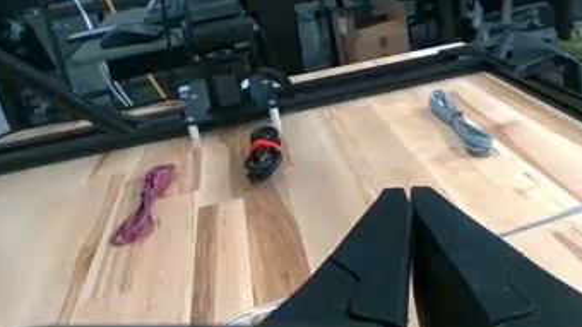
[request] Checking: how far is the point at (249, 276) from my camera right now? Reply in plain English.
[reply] The distance between the lens and the point at (249, 276) is 43.4 centimeters.
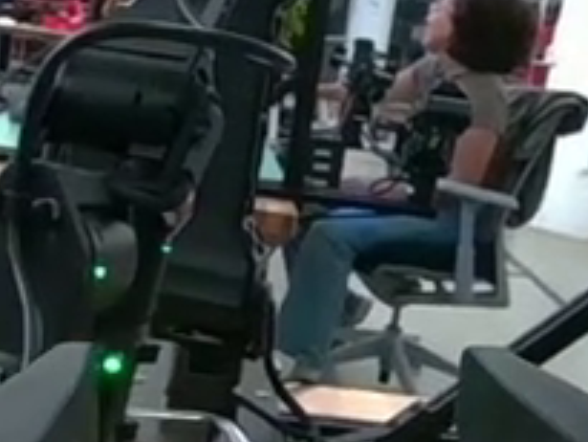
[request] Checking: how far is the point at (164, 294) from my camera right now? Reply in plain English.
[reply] The distance between the lens and the point at (164, 294) is 66.8 centimeters.
